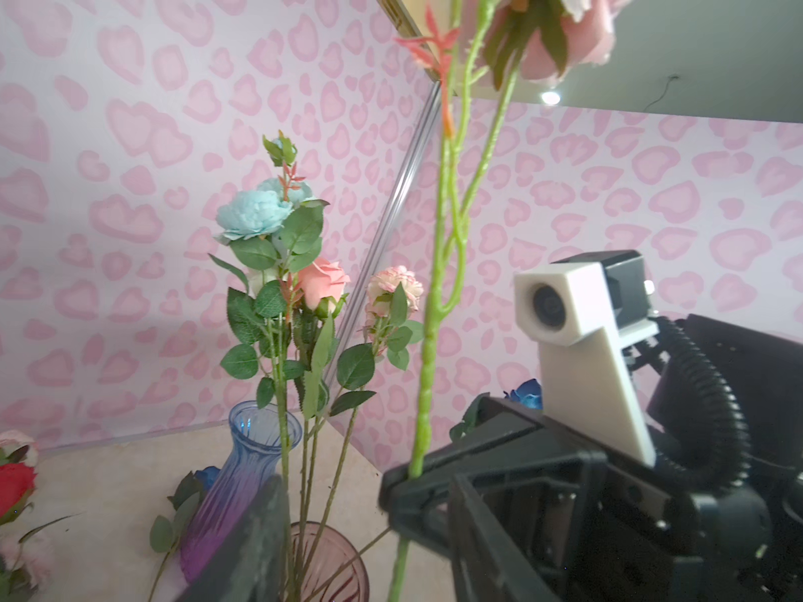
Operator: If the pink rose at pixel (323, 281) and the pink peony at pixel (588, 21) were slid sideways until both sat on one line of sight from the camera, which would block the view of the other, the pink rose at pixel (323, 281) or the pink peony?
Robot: the pink peony
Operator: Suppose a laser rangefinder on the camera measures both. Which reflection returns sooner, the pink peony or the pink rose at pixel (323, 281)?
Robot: the pink peony
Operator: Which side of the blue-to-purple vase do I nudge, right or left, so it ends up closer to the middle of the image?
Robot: left
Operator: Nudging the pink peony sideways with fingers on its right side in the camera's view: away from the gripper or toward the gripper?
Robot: toward the gripper
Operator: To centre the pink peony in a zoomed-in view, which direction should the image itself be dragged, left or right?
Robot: left
